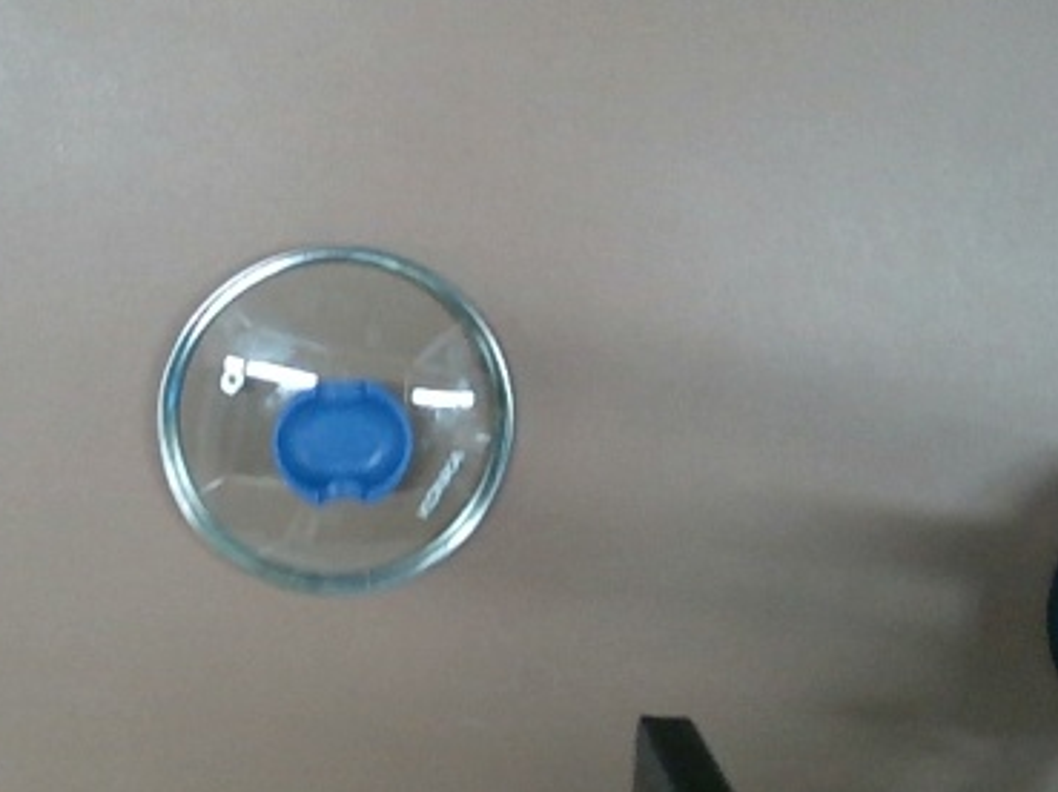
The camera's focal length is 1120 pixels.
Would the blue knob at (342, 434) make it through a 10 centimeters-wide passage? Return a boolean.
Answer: True
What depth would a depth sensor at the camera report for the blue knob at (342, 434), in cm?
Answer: 49.4 centimeters
